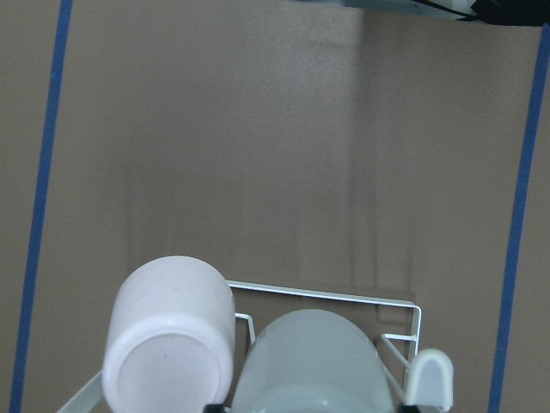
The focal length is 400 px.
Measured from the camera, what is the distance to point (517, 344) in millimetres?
332

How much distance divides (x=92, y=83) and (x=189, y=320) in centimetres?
24.6

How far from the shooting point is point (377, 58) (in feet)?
1.088

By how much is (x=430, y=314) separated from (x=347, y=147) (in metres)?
0.155

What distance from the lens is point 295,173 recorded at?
33.2 centimetres

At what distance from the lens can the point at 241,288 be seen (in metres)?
0.330

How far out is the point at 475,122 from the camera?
332mm

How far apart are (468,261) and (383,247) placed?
72 mm

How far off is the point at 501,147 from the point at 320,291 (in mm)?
193

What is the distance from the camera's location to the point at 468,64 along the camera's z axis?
13.05 inches

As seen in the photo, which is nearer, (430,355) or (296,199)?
(430,355)

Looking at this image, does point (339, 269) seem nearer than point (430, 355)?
No

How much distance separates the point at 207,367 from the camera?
179mm

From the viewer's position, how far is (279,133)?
13.07 inches

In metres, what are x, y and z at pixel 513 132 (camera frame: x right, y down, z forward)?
(0.199, -0.060, 0.332)

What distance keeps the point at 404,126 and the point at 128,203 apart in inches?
9.41

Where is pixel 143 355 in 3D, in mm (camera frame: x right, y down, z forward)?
(-58, 66, 174)

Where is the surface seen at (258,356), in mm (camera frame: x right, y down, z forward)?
(-7, 63, 165)

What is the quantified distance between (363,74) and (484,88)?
101mm

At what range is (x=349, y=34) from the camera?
0.332 m
